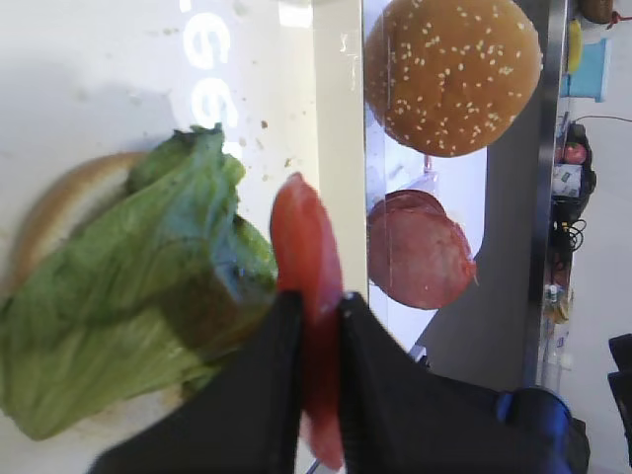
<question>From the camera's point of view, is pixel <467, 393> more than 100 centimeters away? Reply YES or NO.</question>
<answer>NO</answer>
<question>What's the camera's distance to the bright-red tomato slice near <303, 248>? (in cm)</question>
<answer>10.8 centimeters</answer>
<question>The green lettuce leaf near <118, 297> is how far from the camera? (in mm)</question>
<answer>129 millimeters</answer>
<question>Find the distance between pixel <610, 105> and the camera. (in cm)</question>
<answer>136.9 centimeters</answer>
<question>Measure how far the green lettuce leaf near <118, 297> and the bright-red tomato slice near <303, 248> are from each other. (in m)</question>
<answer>0.056 meters</answer>
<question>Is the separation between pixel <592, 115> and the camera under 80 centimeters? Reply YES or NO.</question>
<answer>NO</answer>
